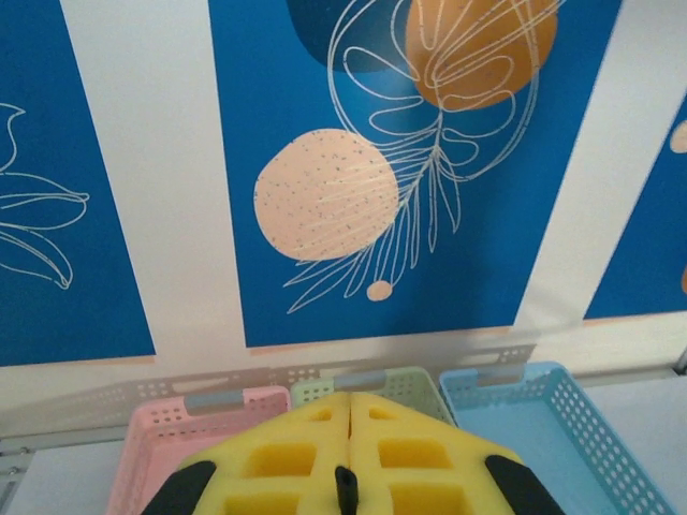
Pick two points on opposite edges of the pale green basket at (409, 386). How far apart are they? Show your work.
Actual size ~ 20.5 cm
Opposite edges: (299, 381), (440, 396)
Size in the image = sqrt((440 - 299)**2 + (396 - 381)**2) = 142 px
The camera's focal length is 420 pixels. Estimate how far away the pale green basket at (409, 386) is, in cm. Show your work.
Depth = focal length * actual size / size in the image = 420 * 20.5 / 142 = 60.6 cm
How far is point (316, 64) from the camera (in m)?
0.418
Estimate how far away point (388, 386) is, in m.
0.645
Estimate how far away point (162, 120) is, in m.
0.423
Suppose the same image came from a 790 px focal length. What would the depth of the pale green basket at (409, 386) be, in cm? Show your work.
Depth = focal length * actual size / size in the image = 790 * 20.5 / 142 = 114.0 cm
